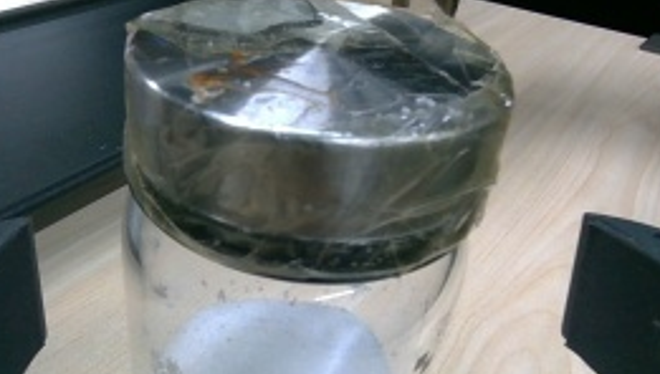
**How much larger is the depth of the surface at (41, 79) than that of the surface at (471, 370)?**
The surface at (41, 79) is more remote from the camera than the surface at (471, 370) by 9.5 centimeters.

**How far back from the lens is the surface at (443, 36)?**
The estimated depth of the surface at (443, 36) from the camera is 8.7 centimeters.

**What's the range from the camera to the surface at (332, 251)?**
The surface at (332, 251) sits 6.3 centimeters from the camera.

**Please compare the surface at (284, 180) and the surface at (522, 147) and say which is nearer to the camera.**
Of the surface at (284, 180) and the surface at (522, 147), nearest the camera position is the surface at (284, 180).

